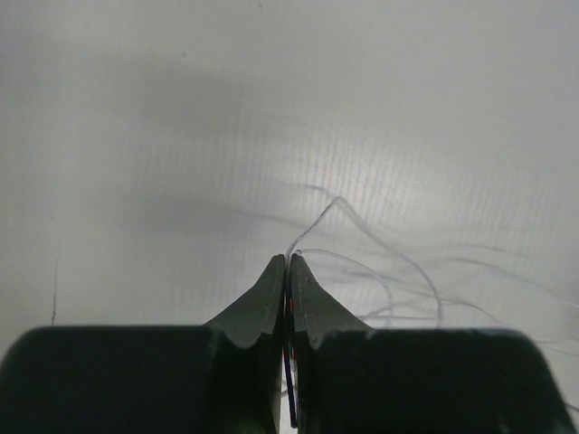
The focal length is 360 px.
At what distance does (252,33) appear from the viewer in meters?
0.20

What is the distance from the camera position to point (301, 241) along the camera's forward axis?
0.723 feet

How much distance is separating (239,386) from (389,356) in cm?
2.2

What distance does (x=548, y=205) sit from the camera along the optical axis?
223 mm

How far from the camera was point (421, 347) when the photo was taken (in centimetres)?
3.1

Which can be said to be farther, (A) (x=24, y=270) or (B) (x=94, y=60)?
(A) (x=24, y=270)

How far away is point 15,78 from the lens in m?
0.20

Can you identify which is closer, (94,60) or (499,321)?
(94,60)

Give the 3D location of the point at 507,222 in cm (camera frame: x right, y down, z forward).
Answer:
(14.8, -0.3, 22.4)

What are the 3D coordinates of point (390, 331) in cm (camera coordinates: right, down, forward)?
(1.0, 1.0, 3.3)

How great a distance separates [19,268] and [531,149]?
32.5 centimetres

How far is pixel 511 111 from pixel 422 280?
0.389 ft

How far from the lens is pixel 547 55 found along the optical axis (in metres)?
0.21

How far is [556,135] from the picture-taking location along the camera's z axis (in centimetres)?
21.5

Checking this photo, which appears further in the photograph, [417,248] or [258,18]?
[417,248]

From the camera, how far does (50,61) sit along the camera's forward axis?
0.20 metres

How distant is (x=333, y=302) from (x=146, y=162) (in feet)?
0.52

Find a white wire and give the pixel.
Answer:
(336,199)
